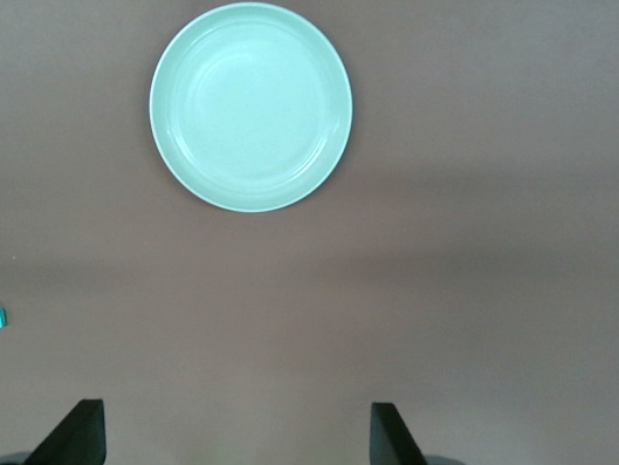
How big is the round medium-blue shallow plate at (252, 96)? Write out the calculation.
Physical size ~ 19.8 cm
Edge pixels: (250, 2), (250, 211)
Size in the image = 211 - 2 = 209 px
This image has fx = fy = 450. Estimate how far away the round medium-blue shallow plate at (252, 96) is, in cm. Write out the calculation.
Distance from the camera = focal length * physical size / size in the image = 450 * 19.8 / 209 = 42.6 cm
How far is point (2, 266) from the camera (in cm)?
52.2
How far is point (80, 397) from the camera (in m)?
0.588
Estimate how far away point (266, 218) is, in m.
0.506
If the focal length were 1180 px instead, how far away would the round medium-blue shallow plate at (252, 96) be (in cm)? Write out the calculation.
Distance from the camera = focal length * physical size / size in the image = 1180 * 19.8 / 209 = 111.8 cm
